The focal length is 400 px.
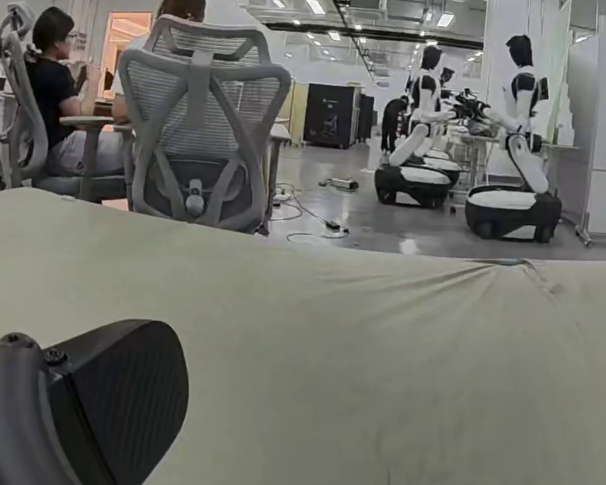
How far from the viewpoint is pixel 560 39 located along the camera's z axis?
2676mm

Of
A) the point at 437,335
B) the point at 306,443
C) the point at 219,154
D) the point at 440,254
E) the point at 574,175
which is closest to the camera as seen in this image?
the point at 306,443

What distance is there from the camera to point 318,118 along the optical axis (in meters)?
6.981

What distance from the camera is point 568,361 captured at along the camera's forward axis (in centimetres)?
51.0

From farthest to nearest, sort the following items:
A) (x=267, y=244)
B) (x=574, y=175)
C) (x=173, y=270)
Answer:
(x=574, y=175) > (x=267, y=244) > (x=173, y=270)

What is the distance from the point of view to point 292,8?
7.371 metres

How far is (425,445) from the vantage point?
40.3 cm

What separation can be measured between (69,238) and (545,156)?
3.151m

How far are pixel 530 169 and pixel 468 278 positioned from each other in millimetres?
2193

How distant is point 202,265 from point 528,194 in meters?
2.498

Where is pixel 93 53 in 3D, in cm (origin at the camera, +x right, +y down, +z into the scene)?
(-414.3, -310.9, 645.8)

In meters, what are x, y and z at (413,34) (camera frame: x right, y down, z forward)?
(2.017, -3.958, 6.714)

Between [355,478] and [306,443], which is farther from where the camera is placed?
[306,443]

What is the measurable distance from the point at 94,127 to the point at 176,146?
0.503 m

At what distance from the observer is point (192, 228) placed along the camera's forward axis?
1084 millimetres

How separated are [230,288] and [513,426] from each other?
0.532 m

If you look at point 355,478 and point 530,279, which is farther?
point 530,279

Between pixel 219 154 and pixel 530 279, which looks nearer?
pixel 530 279

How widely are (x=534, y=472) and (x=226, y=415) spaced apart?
330 mm

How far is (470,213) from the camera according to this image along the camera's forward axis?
8.966 feet

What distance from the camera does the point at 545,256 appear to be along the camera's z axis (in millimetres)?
2280

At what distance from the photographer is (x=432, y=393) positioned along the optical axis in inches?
19.21

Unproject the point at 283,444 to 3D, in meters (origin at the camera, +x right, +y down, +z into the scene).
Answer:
(-0.032, 0.218, 0.412)
